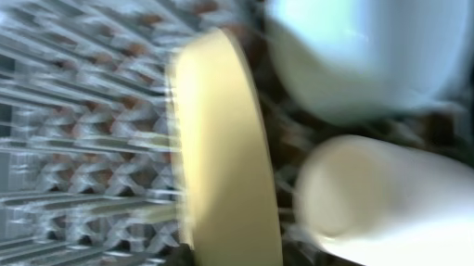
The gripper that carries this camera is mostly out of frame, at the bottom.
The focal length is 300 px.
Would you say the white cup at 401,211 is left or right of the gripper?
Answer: right
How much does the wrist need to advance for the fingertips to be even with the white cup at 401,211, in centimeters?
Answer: 3.1 cm
